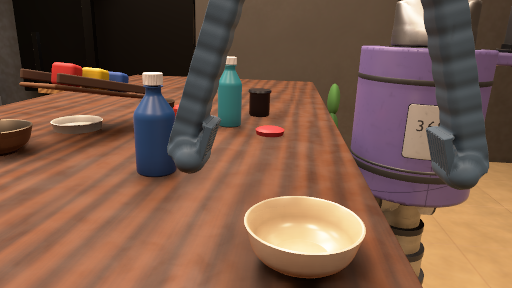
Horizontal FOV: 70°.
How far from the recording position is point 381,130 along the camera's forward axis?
81.5 centimetres

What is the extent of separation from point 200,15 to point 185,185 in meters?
2.945

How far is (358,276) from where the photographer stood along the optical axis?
32.8cm

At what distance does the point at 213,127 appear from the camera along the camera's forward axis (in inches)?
11.45

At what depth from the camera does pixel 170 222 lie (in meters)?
0.413

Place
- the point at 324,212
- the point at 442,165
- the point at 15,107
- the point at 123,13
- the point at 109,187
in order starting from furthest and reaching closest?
1. the point at 123,13
2. the point at 15,107
3. the point at 109,187
4. the point at 324,212
5. the point at 442,165

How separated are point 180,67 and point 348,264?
3210mm

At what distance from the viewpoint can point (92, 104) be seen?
1.082 meters

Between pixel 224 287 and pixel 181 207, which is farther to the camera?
pixel 181 207

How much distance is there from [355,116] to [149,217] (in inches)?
24.77

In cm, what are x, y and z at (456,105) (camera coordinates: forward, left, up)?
(26.8, -14.7, 2.8)

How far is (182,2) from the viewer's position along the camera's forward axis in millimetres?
3173

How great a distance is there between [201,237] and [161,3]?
3195 millimetres

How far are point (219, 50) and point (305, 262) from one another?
0.581ft

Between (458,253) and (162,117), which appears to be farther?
(458,253)

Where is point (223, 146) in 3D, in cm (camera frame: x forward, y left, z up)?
(70.7, 6.3, -0.5)

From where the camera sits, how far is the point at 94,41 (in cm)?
316.8

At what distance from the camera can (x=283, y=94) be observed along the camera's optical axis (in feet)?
4.591

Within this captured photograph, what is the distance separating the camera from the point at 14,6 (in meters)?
3.312

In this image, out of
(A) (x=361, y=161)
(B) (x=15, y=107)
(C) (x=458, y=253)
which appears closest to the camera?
(A) (x=361, y=161)

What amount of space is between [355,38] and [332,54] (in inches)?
9.01

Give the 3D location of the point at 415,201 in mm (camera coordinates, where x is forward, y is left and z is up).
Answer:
(810, -353, -127)

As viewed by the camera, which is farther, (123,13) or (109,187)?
(123,13)
